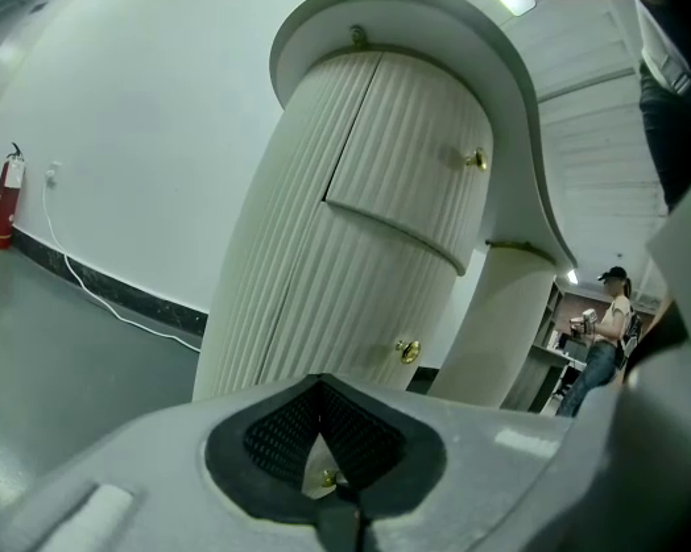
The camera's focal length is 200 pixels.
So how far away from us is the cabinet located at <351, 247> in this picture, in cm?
Approximately 17.6 cm.
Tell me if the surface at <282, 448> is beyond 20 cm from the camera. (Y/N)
N.
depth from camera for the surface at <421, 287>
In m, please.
Approximately 0.197 m.
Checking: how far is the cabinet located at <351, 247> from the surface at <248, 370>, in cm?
Approximately 16.5 cm.
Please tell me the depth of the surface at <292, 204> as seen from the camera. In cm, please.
Approximately 18.1 cm.
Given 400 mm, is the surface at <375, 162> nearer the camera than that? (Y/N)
Y.
